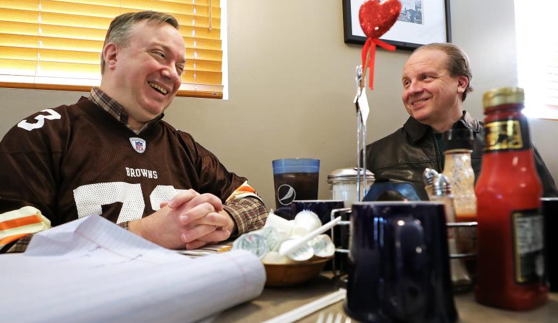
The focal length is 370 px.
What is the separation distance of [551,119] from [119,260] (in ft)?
8.34

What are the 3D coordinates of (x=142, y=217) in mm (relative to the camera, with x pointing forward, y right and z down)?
(1021, -381, 156)

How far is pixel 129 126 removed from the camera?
3.74ft

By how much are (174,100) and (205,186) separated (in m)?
0.41

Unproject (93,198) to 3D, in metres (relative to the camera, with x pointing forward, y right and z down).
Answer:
(0.97, -0.49, 0.10)

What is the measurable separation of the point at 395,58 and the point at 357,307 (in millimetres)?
1729

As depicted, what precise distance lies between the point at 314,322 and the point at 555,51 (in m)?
2.70

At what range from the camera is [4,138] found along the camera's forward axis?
92cm

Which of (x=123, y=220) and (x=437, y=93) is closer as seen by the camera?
(x=123, y=220)

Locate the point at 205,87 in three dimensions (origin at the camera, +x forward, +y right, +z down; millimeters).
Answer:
(1552, -311, -311)

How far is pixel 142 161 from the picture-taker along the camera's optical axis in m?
1.11

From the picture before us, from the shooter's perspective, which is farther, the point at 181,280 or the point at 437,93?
the point at 437,93

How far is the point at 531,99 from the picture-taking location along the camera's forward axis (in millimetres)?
2245

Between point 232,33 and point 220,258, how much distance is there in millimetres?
1338

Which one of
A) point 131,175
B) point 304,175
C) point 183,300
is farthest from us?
point 131,175

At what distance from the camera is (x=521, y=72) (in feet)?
7.27

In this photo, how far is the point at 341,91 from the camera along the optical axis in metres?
1.76

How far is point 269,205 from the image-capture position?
1.58 meters

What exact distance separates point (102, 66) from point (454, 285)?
1.22m

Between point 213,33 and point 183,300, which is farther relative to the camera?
point 213,33

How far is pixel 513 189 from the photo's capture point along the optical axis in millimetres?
418

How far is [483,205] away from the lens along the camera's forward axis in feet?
1.44

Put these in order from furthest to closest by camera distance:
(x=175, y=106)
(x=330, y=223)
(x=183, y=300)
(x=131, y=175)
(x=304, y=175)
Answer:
1. (x=175, y=106)
2. (x=131, y=175)
3. (x=304, y=175)
4. (x=330, y=223)
5. (x=183, y=300)
